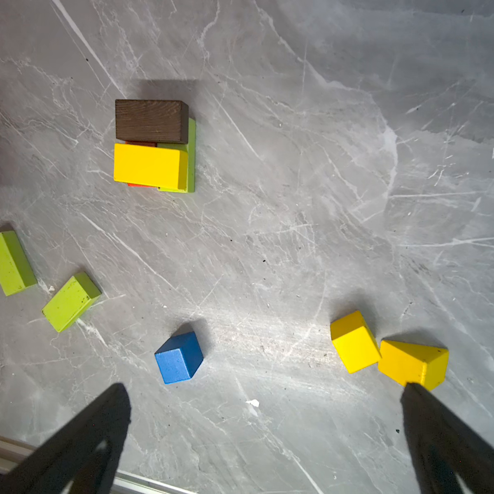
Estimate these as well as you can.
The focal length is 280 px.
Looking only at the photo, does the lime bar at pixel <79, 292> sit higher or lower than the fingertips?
In the photo, the lime bar at pixel <79, 292> appears higher than the fingertips.
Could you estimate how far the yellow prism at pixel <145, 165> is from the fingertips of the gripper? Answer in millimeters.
My estimate: 201 mm.
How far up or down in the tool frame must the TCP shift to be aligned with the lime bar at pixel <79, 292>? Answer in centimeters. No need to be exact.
The up/down move of the end effector in its own frame that lines it up with the lime bar at pixel <79, 292> is 8 cm down.
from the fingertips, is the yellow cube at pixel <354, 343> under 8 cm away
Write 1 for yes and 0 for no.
0
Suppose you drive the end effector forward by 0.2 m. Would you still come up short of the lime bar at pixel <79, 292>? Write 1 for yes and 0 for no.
0
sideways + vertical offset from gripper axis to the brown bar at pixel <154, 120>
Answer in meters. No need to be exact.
It's 0.09 m left and 0.07 m up in the gripper's frame.
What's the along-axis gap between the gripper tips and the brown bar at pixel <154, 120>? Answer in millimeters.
182 mm more.
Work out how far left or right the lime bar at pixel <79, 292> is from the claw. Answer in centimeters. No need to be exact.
Approximately 19 cm left.
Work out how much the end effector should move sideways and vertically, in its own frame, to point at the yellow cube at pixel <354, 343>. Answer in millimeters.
Go 74 mm right and 82 mm down.
